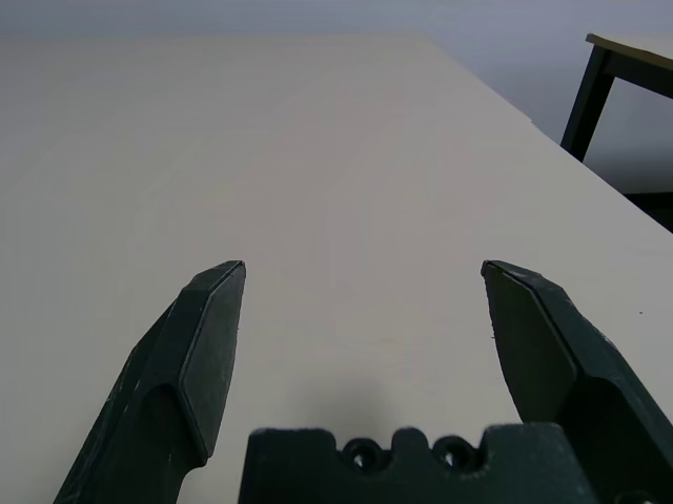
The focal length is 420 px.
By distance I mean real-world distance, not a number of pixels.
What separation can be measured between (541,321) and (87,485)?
0.297 ft

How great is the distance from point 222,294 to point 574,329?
8.0cm

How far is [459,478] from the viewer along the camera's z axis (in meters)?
0.06

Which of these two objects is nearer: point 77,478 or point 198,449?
point 77,478

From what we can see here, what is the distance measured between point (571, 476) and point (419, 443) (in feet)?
0.07

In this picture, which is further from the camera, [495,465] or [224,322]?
[224,322]

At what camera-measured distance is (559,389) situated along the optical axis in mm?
82

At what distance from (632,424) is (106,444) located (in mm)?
86

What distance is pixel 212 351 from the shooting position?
0.09m

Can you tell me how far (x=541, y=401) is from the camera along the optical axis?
0.09m

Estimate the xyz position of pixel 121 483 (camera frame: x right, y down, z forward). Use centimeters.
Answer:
(-3.1, 3.5, 6.1)

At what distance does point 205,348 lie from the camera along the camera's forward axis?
0.287ft

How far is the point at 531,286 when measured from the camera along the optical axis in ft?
0.33

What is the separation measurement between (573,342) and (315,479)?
0.06 m

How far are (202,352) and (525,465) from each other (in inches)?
2.41

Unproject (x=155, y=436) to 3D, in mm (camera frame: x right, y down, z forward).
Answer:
(-30, 33, 72)

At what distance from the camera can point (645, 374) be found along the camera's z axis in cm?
18.4

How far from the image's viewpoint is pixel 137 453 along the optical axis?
0.07 meters

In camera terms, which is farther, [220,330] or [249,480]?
[220,330]

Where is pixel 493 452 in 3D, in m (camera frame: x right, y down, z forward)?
(0.024, 0.029, 0.058)

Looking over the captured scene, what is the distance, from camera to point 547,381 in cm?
8.7
